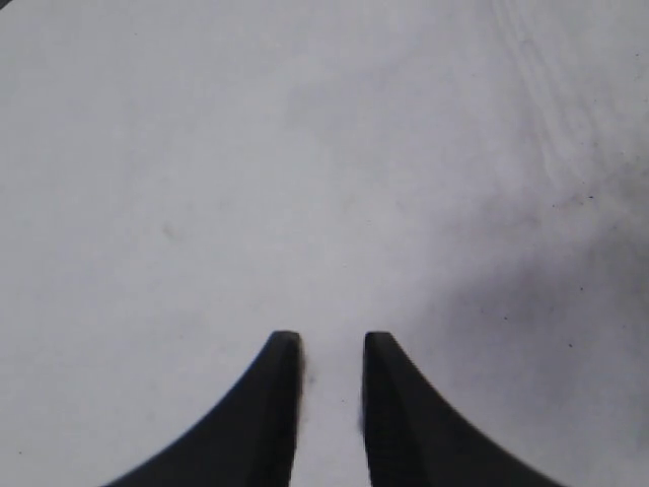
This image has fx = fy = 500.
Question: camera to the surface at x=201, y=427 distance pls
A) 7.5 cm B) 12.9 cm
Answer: A) 7.5 cm

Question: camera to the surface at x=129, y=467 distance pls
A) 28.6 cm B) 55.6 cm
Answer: A) 28.6 cm

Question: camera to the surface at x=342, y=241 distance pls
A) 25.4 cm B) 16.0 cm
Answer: A) 25.4 cm

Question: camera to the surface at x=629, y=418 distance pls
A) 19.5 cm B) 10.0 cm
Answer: A) 19.5 cm

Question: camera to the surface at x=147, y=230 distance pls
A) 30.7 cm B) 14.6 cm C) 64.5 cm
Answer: A) 30.7 cm

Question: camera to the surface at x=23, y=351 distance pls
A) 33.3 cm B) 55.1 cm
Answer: A) 33.3 cm

